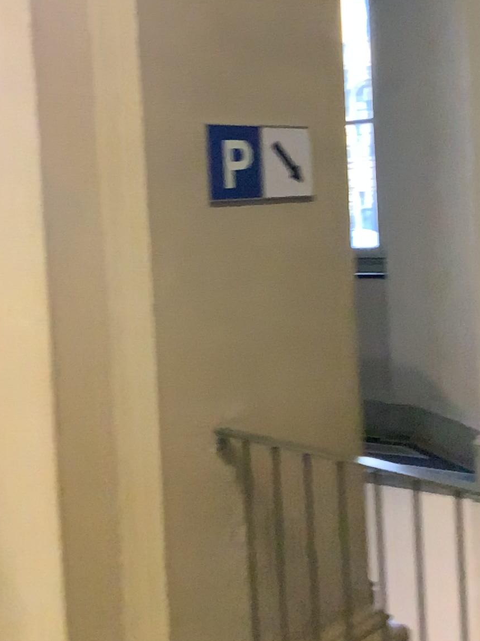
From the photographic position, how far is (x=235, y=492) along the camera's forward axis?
8.40ft

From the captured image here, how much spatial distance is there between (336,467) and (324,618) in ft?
1.50

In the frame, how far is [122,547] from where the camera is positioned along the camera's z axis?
96.3 inches

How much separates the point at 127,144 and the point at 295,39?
0.71 meters

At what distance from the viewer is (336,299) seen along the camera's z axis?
2.82 m

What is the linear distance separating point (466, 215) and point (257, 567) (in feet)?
8.55

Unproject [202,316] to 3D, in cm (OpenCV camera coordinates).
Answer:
(-10, -1, 245)

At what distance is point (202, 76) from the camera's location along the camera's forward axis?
93.8 inches

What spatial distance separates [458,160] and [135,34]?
2.89 m

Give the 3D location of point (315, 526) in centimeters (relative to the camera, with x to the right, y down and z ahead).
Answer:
(24, 63, 284)

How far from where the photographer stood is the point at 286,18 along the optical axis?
2.60 meters

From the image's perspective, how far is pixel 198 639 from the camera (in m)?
2.52

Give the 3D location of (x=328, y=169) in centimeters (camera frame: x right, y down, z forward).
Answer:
(28, -47, 277)

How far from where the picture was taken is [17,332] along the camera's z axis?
7.71ft

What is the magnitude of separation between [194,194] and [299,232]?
0.45 m

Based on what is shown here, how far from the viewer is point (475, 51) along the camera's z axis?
14.6 feet

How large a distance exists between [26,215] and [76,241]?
158 millimetres

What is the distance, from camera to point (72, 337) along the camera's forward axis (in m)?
2.38
